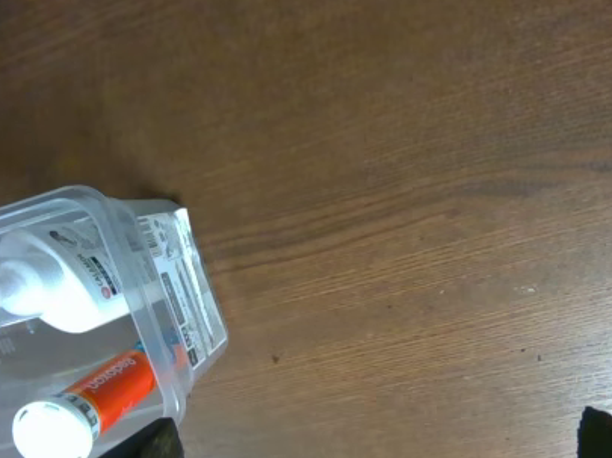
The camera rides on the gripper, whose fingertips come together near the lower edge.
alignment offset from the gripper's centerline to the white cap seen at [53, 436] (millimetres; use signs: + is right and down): [-129, 78]
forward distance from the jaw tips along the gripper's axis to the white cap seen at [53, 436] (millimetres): 83
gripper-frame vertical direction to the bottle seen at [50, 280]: down
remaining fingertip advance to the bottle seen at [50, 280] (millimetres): 134
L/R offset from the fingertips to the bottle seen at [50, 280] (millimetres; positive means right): -147
